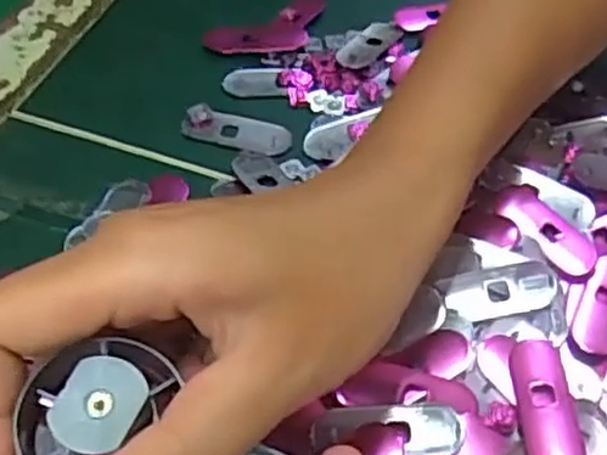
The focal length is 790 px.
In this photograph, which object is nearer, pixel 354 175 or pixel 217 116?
pixel 354 175

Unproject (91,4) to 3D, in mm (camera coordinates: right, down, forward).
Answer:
(-110, -117, 418)

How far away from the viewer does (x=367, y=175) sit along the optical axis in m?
0.227

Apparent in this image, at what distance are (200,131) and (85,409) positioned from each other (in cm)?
20.4

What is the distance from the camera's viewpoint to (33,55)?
0.391m

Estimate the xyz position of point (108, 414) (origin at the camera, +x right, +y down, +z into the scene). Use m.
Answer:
(-0.042, 0.040, 0.174)

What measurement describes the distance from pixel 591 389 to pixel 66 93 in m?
0.264

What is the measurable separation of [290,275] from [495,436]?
111 mm

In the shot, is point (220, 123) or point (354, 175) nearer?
point (354, 175)

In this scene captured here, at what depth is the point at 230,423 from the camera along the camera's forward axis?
0.175 metres

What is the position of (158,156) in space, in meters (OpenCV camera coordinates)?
(-0.064, -0.032, 0.353)

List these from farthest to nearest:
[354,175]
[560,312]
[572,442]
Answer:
[560,312], [572,442], [354,175]

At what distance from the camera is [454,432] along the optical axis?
26.1 cm

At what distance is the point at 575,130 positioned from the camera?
34.9 centimetres

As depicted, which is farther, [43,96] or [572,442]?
[43,96]

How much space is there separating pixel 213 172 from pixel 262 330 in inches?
6.56

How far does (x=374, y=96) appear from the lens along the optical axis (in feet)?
1.209

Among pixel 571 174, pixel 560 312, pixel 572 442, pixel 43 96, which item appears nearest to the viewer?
pixel 572 442

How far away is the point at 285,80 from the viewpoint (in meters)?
0.381

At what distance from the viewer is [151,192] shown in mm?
336

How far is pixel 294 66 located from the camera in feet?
1.267

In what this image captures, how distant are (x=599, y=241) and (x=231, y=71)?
0.619ft

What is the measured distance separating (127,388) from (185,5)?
0.977ft
